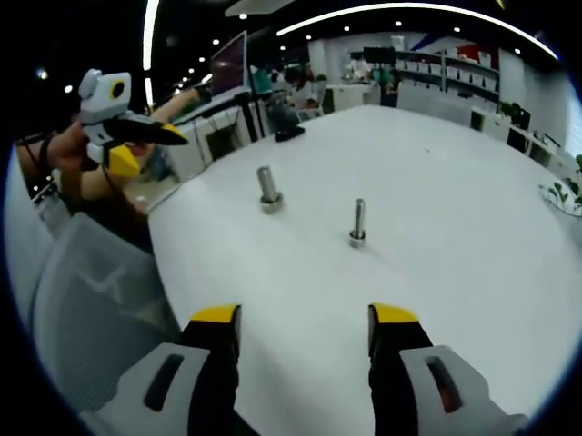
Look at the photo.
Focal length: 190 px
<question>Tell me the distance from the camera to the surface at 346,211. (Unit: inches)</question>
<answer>about 10.2in</answer>
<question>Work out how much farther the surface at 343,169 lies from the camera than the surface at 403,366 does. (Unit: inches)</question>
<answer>about 12.0in</answer>
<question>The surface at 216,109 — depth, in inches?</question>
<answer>about 20.6in</answer>
